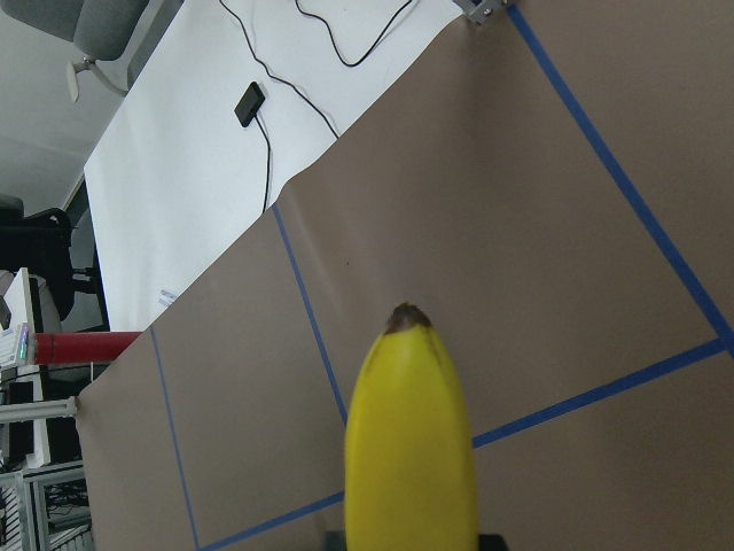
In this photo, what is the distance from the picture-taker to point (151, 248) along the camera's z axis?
1.23 meters

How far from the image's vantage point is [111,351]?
1125 millimetres

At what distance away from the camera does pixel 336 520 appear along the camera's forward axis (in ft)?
2.12

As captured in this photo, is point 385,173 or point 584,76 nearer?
point 584,76

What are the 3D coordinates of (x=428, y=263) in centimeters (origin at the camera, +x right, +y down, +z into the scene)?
(6.6, -1.1, 57.3)

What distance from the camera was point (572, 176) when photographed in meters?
0.47

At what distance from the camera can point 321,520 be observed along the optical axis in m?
0.66

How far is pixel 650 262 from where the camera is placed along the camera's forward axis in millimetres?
427

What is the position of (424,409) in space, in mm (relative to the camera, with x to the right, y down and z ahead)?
(14, 34, 133)

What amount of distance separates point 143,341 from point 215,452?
0.977ft

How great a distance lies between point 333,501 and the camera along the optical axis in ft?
2.13

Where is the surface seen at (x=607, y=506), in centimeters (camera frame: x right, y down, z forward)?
(19.9, 19.4, 43.8)

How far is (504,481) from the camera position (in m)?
0.50

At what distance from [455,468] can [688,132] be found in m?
0.40

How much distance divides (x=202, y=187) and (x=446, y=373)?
1.04 metres

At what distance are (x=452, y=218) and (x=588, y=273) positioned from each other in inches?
6.01

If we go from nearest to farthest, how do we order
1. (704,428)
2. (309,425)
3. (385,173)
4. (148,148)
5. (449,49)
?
(704,428)
(449,49)
(385,173)
(309,425)
(148,148)

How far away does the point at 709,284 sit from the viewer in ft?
1.31

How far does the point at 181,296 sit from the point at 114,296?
1.795 ft

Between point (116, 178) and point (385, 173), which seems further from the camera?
point (116, 178)

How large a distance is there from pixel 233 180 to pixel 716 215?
32.43 inches

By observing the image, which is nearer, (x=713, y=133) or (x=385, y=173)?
(x=713, y=133)

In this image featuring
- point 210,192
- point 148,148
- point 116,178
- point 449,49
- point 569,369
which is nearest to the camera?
point 569,369
